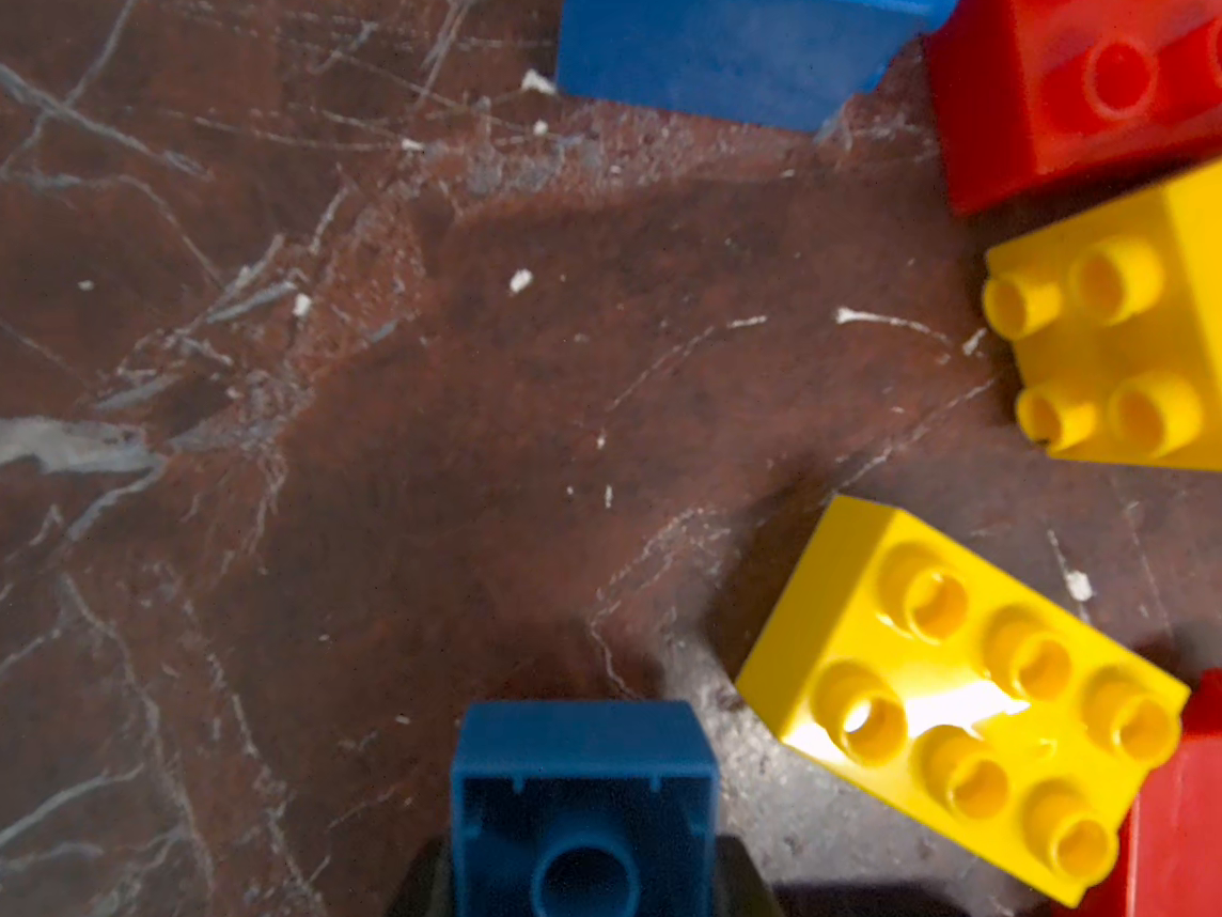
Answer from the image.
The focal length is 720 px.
Input: What distance is the yellow brick at pixel column 942, row 689 from the camera at?
Output: 3.7 in
Input: I need the width of the yellow brick at pixel column 942, row 689.
Output: 1.2 in
Input: distance camera the blue block at pixel column 614, row 885
Output: 3.6 in
